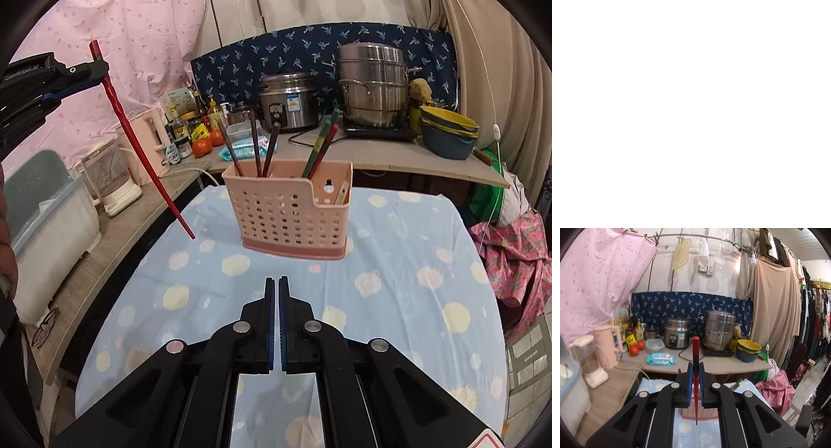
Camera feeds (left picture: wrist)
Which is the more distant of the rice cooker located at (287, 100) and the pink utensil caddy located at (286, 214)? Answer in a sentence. The farther one is the rice cooker.
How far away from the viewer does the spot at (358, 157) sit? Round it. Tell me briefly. Maybe 0.57 m.
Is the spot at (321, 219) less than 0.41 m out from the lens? yes
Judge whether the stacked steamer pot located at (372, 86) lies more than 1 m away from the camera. no
